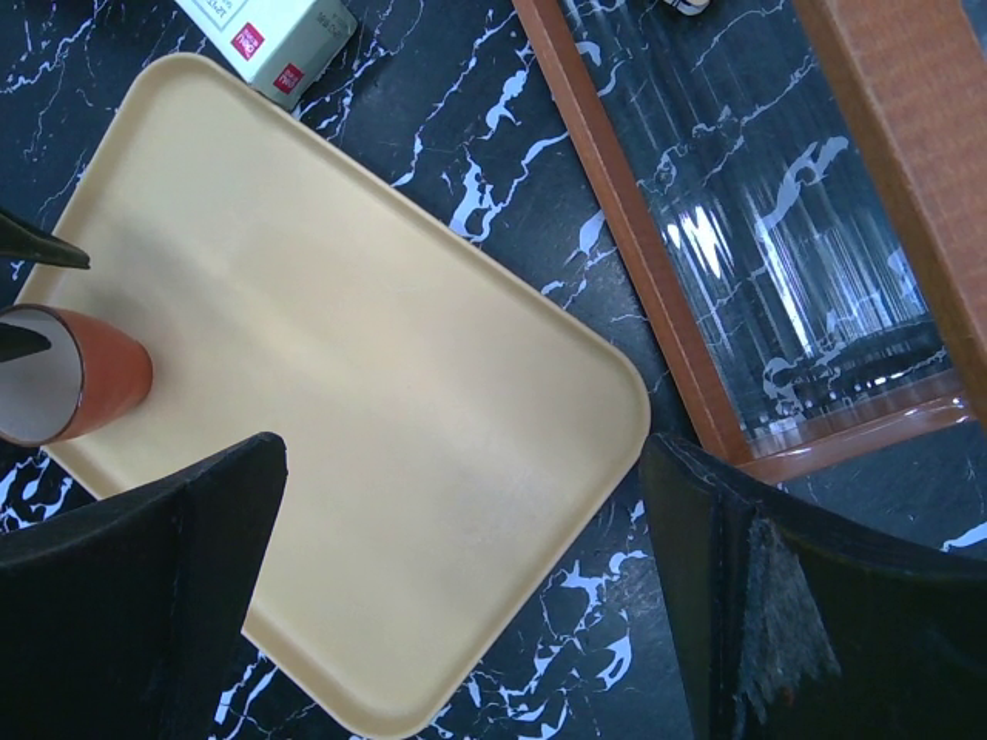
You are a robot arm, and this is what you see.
How far do I shift left or right to line up with the orange-brown cup near <70, 389>?
a) 17.8 cm right
b) 17.8 cm left
b
Find: distance between gripper tips and the yellow tray near <460, 424>.
a) 26.7 cm
b) 13.2 cm
c) 9.3 cm
d) 18.8 cm
b
How far in front of the end effector tip, along its axis, is the orange-brown cup near <70, 389>?
a) 4.2 cm
b) 2.1 cm
c) 8.5 cm
c
